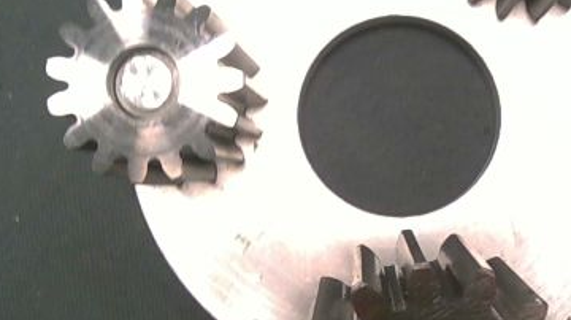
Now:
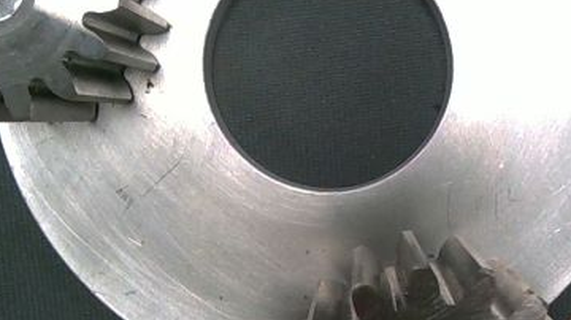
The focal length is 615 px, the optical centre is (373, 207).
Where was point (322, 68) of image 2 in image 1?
[392, 118]
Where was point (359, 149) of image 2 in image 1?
[430, 181]
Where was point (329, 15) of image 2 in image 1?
[393, 75]
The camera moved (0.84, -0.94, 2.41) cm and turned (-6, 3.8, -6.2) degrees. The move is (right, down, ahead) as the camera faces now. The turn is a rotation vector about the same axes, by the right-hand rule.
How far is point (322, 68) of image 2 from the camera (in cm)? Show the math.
Same point in image 1: (392, 118)
Lens distortion: small
Without the rotation = (392, 118) rotated by (6, -3.8, 6.2) degrees = (364, 52)
Shift in x = 364 - 322 = 42 px
Pixels from centre = 364 - 373 = -9 px
Depth = (focal length * move right - pixels from centre * move ahead) / shift = (615 * 0.84 - (-9) * 2.41) / 42 = (516.6 - (-21.69)) / 42 = 538.29 / 42 = 12.8 cm
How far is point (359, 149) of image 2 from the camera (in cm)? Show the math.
Same point in image 1: (430, 181)
Lens distortion: small
Without the rotation = (430, 181) rotated by (6, -3.8, 6.2) degrees = (395, 120)
Shift in x = 395 - 359 = 36 px
Pixels from centre = 395 - 373 = 22 px
Depth = (focal length * move right - pixels from centre * move ahead) / shift = (615 * 0.84 - 22 * 2.41) / 36 = (516.6 - 53.02) / 36 = 463.58 / 36 = 12.9 cm
